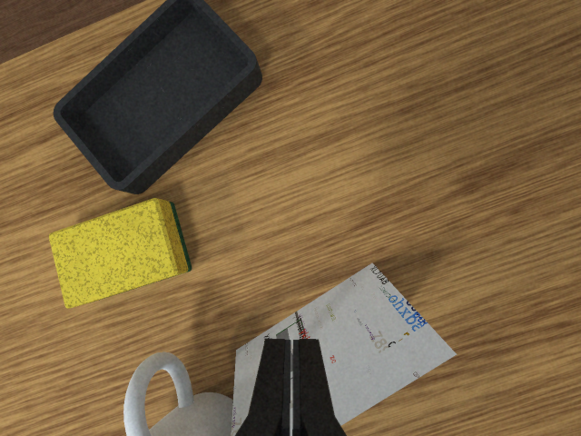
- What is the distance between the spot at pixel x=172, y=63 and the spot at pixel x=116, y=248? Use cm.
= 15
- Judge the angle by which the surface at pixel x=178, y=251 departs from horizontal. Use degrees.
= 89
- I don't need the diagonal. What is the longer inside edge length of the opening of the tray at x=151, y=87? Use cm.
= 13
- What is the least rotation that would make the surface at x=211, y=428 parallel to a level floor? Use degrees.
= 85
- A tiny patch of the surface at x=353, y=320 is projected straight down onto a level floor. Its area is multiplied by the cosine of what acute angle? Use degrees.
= 67
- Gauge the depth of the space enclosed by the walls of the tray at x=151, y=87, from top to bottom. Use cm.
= 2
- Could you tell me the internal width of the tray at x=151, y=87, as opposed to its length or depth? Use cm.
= 7
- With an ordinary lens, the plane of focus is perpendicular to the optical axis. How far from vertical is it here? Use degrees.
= 83
